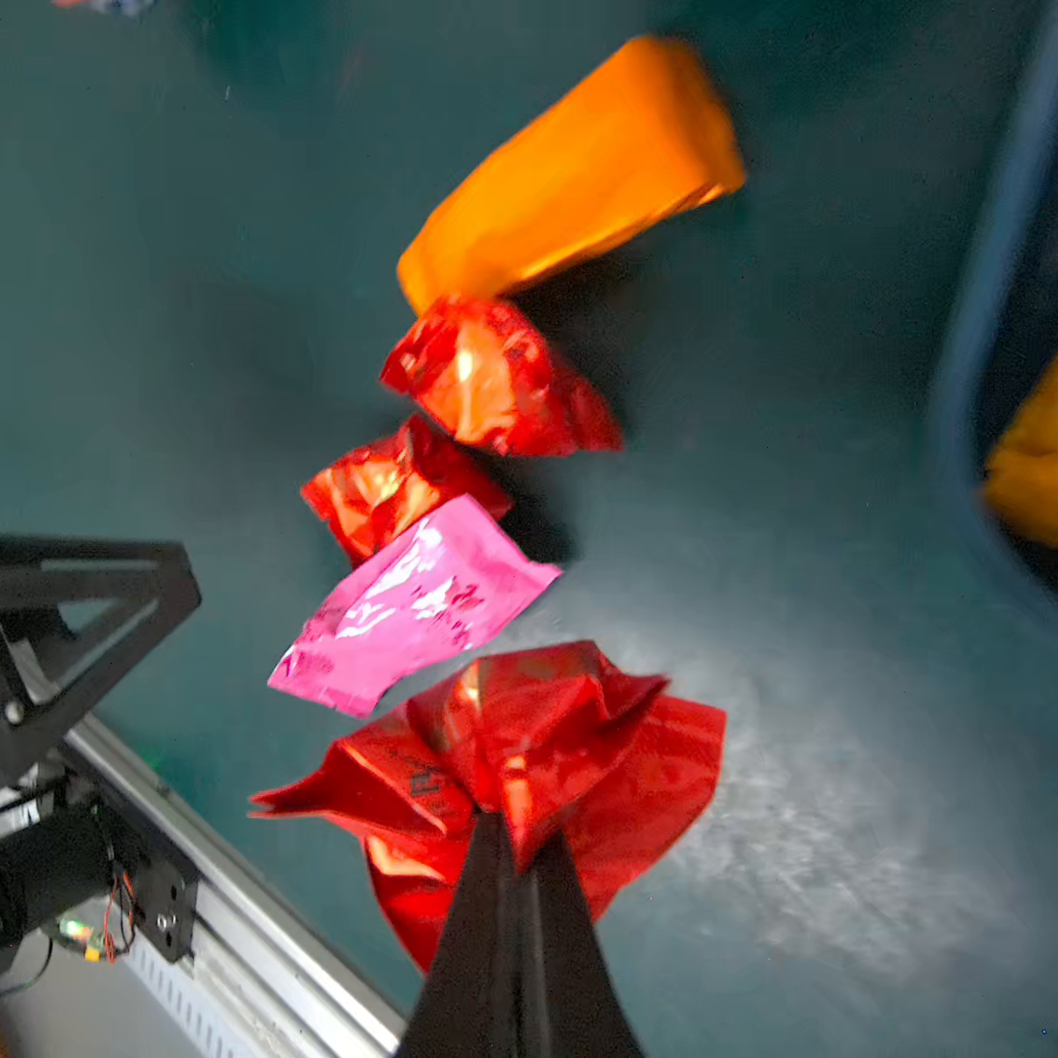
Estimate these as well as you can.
Q: I'd like the real length of the red packet at (x=473, y=361), please. Give it in millimetres.
A: 75 millimeters
Q: Width of the red packet at (x=473, y=361) greater than 98 millimeters?
A: No
Q: Looking at the picture, what's the actual width of the pink packet at (x=437, y=592)? Give it in millimetres.
A: 50 millimeters
Q: what depth is the red packet at (x=473, y=361) at
Give it in millimetres.
A: 211 millimeters
Q: Length of the straight line joining the red packet at (x=473, y=361) and the pink packet at (x=437, y=592)? Give it in millimetres.
A: 83 millimeters
